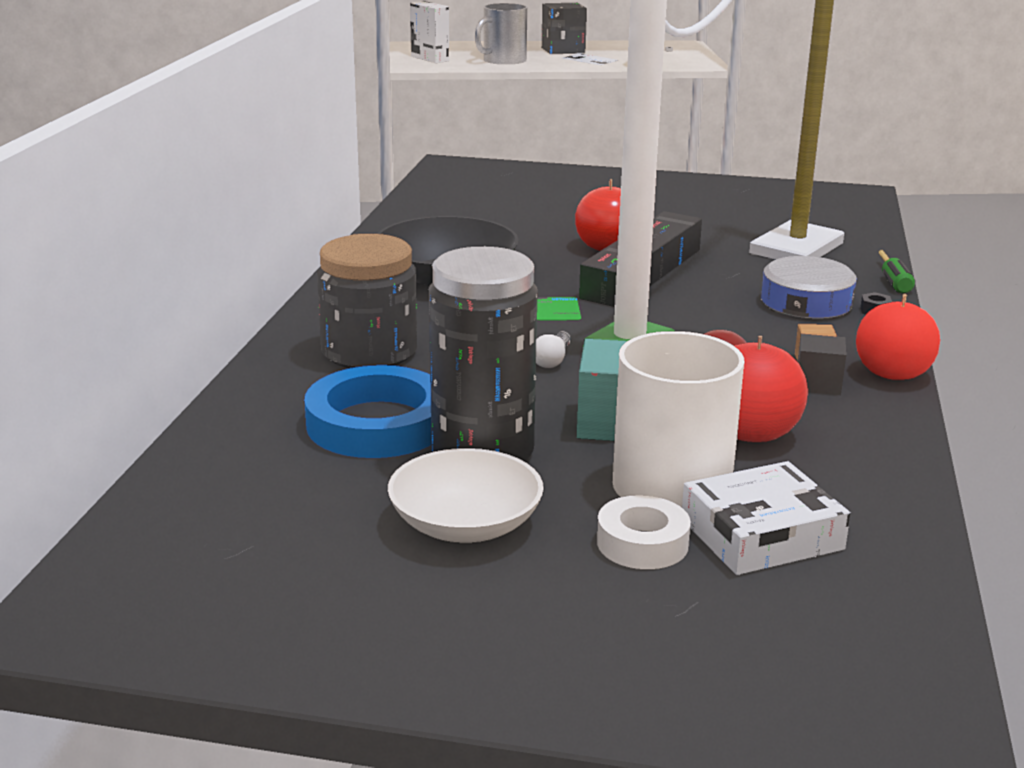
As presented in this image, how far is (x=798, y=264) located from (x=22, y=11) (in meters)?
3.542

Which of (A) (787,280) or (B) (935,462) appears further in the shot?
(A) (787,280)

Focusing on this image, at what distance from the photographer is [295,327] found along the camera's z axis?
3.863ft

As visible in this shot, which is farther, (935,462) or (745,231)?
(745,231)

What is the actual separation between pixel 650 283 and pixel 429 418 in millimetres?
384

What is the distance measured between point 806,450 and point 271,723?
463mm

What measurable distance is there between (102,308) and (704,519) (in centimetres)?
53.8

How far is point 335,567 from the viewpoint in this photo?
2.733 ft

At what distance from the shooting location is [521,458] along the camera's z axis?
3.100 feet

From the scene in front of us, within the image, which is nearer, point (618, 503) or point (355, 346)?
point (618, 503)

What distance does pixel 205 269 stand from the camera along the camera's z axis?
127.9 centimetres

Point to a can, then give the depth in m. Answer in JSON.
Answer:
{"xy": [808, 288], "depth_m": 1.191}

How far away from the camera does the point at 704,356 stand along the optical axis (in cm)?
92.5

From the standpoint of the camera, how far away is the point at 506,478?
90.7 cm

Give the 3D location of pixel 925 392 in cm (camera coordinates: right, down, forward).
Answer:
(33.9, 0.7, 107.3)

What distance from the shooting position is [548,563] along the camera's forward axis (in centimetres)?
84.0

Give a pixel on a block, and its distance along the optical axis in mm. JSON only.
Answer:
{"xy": [822, 362], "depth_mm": 1057}

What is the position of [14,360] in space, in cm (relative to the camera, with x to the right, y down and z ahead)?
(-36.5, -1.7, 96.0)

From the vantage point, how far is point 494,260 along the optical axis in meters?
0.911
